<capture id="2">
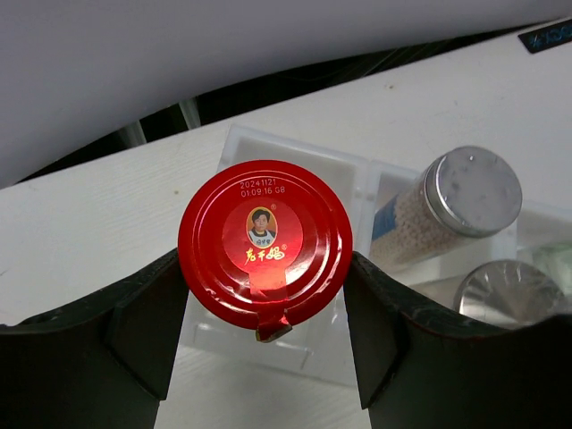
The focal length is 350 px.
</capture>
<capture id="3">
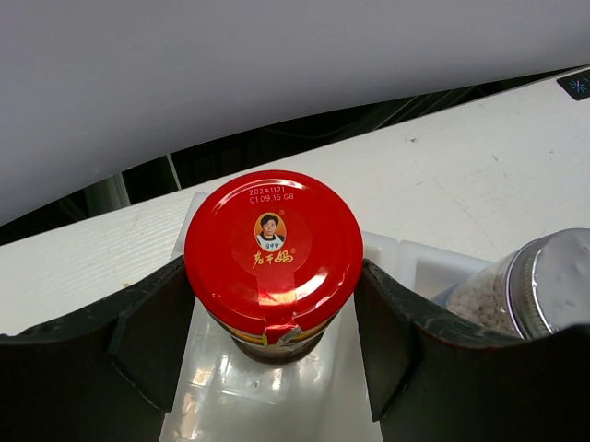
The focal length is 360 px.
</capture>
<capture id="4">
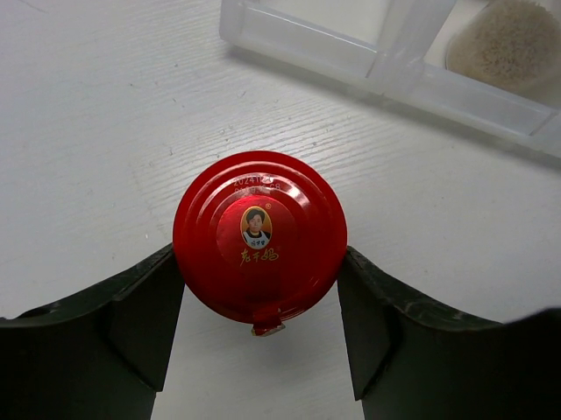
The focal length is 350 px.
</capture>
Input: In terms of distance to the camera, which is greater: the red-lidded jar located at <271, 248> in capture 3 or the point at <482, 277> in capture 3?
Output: point at <482, 277> in capture 3
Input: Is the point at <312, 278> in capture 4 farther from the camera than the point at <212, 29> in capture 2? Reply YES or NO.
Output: NO
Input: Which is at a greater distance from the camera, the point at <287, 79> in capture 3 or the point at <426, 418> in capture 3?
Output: point at <287, 79> in capture 3
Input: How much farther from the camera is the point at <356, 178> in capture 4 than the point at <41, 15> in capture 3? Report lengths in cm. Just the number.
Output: 8.4
